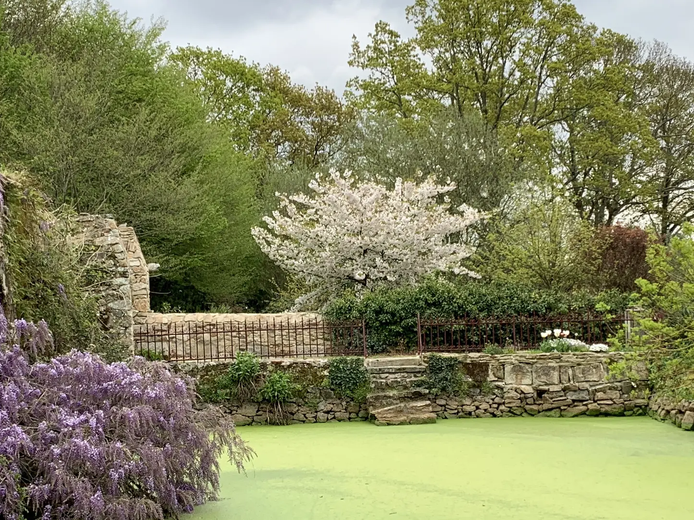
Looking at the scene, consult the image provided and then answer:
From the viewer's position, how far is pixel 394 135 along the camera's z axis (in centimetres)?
2206

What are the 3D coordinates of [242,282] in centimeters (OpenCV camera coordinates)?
(-287, 63, 2164)

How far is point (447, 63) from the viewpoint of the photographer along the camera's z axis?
79.6 ft

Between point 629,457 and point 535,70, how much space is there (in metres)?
17.7

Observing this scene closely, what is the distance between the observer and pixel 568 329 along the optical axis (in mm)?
12387

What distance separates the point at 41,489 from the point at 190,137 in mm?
14986

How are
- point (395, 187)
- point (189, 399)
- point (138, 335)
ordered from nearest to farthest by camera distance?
point (189, 399)
point (138, 335)
point (395, 187)

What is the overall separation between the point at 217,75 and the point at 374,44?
661 centimetres

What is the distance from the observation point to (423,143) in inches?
835

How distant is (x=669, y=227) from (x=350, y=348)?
55.7 ft

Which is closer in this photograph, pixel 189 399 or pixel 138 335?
pixel 189 399

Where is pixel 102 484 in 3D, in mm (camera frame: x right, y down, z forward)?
(-1744, 1599, 5635)

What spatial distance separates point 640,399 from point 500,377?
2040 millimetres

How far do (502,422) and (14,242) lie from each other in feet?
22.6

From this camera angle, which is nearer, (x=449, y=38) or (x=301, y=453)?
(x=301, y=453)

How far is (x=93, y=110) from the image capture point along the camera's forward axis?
687 inches

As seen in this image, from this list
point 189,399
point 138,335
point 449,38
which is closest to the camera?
point 189,399

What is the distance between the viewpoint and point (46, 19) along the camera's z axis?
20006mm

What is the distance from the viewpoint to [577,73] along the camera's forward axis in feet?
80.3

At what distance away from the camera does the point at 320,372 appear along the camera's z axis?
11.5 meters

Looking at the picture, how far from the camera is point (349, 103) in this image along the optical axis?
29.0m

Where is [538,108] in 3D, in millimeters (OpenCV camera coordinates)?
(6029, -4783, 24961)

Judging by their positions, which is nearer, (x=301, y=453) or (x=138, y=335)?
(x=301, y=453)
